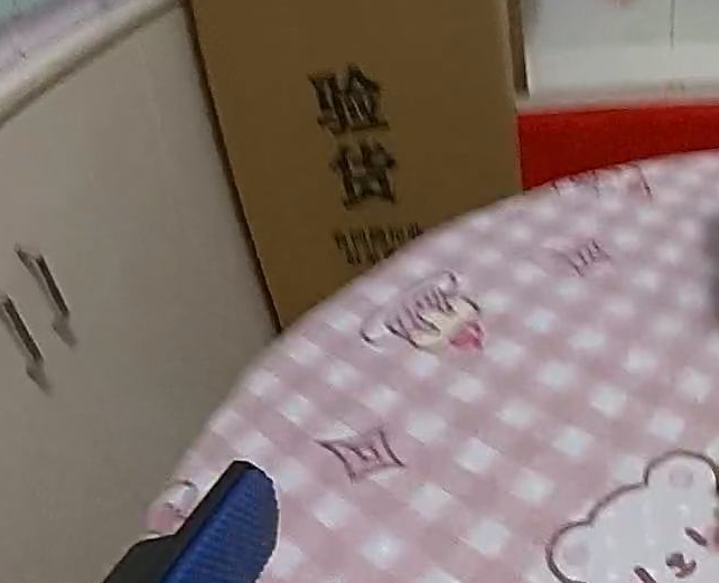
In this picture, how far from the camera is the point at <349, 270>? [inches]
45.6
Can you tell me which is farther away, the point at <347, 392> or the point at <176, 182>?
point at <176, 182>
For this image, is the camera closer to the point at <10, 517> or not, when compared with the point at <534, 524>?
no
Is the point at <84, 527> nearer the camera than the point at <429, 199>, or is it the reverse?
point at <84, 527>
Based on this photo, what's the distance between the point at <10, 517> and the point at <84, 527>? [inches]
4.8
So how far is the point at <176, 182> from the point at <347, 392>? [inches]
29.8
